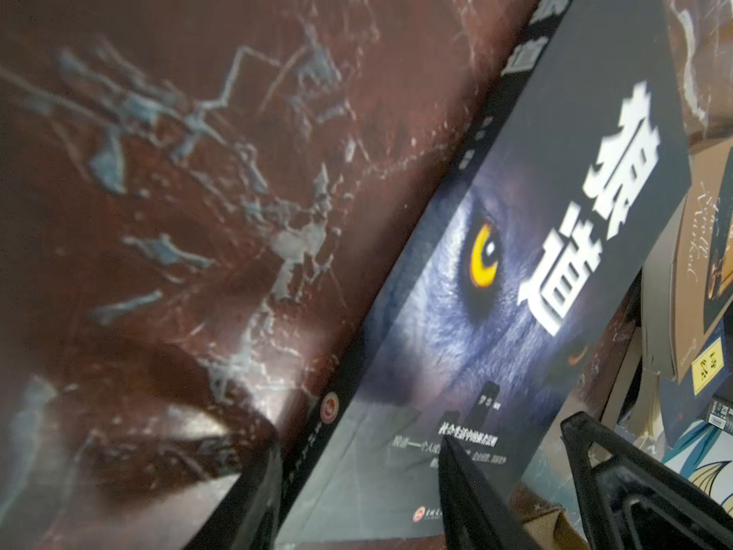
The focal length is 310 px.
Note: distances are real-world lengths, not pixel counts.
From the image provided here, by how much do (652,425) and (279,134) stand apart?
1.168 ft

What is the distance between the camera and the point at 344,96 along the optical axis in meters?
0.075

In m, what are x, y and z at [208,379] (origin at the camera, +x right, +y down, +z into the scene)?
(-0.040, 0.025, 0.077)

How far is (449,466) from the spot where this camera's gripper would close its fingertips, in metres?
0.027

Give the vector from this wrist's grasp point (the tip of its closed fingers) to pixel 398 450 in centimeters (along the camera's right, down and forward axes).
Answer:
(1.3, 0.7, 1.2)

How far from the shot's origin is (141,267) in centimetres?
6.3

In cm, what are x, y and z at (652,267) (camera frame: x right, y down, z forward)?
(19.2, -0.5, 21.1)

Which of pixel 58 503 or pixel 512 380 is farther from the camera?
pixel 512 380

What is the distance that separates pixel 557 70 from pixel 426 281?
0.071 meters

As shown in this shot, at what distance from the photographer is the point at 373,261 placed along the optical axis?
0.095 meters

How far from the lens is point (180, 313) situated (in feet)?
0.228

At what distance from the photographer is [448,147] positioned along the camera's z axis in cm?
9.7

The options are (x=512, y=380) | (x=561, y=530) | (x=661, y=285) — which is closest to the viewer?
(x=512, y=380)

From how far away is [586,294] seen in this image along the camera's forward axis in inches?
5.78

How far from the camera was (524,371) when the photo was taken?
0.454ft

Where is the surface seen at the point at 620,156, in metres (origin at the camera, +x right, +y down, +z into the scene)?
(0.101, -0.044, 0.125)

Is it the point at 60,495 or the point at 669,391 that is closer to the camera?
the point at 60,495

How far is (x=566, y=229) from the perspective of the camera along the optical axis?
12.1cm

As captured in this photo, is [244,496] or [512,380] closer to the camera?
[244,496]

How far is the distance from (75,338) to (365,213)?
70 millimetres

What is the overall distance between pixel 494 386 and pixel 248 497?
0.326 feet

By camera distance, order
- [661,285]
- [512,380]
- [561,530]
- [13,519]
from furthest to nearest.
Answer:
[561,530] → [661,285] → [512,380] → [13,519]

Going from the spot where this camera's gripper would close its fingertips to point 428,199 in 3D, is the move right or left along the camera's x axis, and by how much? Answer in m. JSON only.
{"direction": "right", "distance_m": 0.022}

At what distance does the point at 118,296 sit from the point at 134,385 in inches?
0.80

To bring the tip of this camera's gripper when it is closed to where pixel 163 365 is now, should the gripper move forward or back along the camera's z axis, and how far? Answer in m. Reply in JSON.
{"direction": "back", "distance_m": 0.025}

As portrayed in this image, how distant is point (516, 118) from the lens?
9.0 centimetres

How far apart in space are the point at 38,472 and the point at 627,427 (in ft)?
1.254
